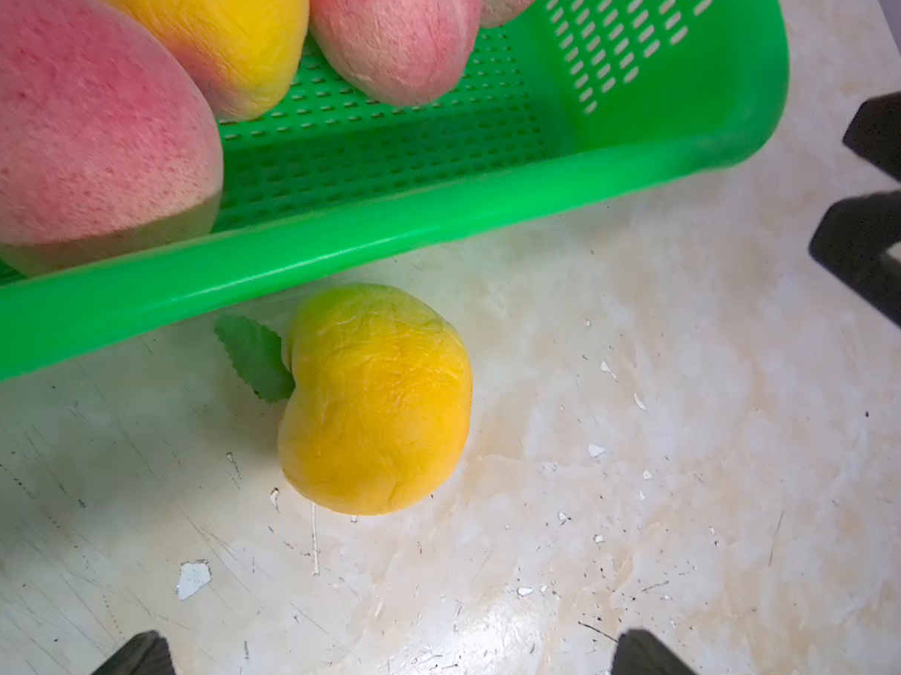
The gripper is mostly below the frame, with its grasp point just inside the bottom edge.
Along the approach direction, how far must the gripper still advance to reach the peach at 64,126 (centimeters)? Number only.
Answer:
6.0
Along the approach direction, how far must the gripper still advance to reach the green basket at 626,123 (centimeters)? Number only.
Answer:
22.1
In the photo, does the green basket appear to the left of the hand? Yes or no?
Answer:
no
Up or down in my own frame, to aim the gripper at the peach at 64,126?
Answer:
up
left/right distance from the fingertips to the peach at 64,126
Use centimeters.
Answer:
7.0 left
